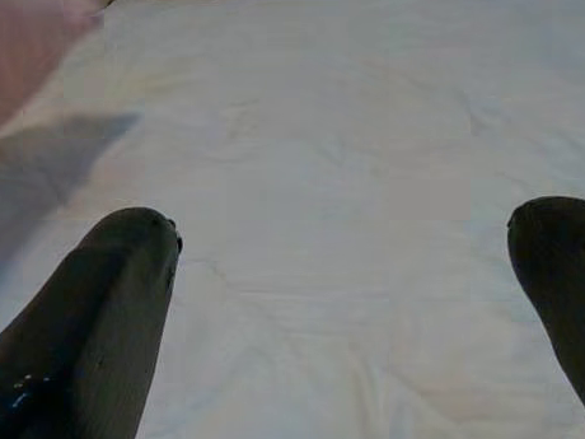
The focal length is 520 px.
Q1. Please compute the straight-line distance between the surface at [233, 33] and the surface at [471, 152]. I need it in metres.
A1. Close to 0.525 metres.

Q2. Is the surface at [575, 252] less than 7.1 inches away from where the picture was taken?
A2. yes

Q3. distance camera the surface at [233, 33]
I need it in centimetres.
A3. 83.3 centimetres, roughly.

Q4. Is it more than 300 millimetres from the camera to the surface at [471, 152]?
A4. yes

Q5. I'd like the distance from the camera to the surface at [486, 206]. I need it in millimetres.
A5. 373 millimetres or so.

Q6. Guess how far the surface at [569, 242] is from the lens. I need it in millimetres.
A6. It's 82 millimetres away.

